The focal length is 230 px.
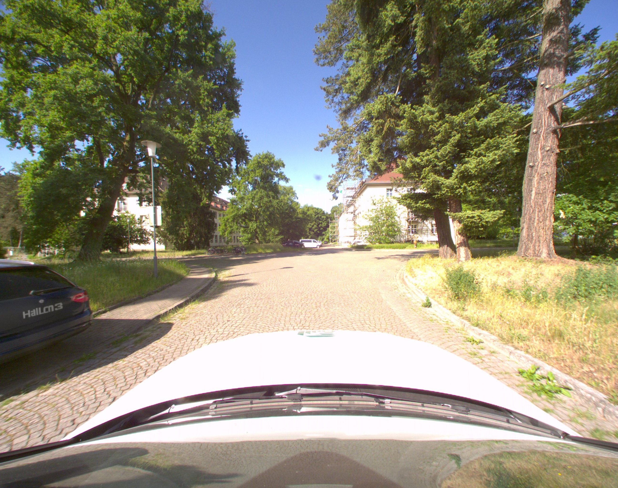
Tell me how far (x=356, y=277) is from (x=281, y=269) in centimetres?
469

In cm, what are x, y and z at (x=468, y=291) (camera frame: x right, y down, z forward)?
(329, 103, 491)

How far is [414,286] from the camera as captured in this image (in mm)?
7145

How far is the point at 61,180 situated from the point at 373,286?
808 inches

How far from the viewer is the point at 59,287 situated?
318 centimetres

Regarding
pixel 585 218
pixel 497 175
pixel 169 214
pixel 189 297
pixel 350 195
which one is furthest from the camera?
pixel 350 195

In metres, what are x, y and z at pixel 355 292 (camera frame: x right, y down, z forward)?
(1.22, 1.41, 6.61)

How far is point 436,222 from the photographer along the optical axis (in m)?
12.0

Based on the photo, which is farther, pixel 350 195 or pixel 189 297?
pixel 350 195

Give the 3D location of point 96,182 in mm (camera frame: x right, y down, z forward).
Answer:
(-13453, -3675, 14380)

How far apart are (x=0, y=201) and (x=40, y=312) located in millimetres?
89418

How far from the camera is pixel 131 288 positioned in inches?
271

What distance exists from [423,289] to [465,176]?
475 cm

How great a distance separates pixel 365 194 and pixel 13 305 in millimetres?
46977

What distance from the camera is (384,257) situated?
18.5 meters

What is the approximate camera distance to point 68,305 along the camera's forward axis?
3264mm

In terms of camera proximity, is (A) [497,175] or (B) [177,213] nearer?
(A) [497,175]

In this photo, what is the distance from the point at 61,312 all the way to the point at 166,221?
37.0 metres

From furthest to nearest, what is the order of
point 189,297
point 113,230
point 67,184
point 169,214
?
point 169,214, point 113,230, point 67,184, point 189,297

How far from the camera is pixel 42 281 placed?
3105mm

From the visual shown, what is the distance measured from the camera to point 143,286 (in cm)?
746

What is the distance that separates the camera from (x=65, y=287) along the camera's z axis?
327cm

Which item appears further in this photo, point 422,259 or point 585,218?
point 422,259
